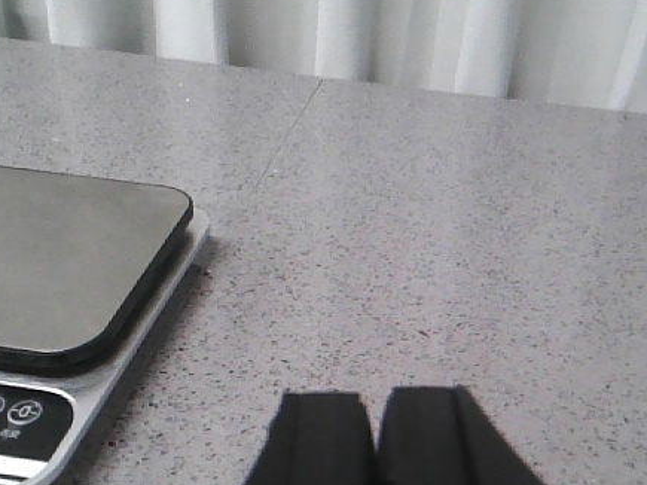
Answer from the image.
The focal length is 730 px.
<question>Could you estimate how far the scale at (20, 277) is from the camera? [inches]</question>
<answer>13.0 in</answer>
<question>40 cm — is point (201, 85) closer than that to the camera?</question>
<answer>nope</answer>
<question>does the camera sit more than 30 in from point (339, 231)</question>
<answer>nope</answer>
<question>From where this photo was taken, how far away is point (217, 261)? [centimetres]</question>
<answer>41.3 cm</answer>
